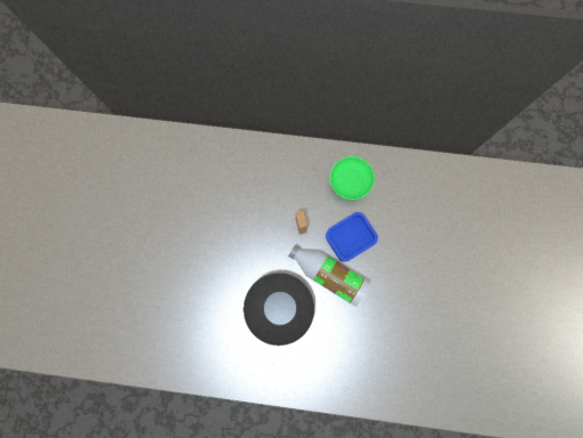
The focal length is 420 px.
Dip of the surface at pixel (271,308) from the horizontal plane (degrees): 0
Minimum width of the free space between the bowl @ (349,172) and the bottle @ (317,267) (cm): 13.4
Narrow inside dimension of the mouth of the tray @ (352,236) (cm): 7.0
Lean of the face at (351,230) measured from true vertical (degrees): 90
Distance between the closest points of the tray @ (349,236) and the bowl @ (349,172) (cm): 2.9
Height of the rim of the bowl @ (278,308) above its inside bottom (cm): 5.7
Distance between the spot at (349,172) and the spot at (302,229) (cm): 18.9
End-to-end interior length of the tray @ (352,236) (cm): 8.5
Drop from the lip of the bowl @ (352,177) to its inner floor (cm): 2.5
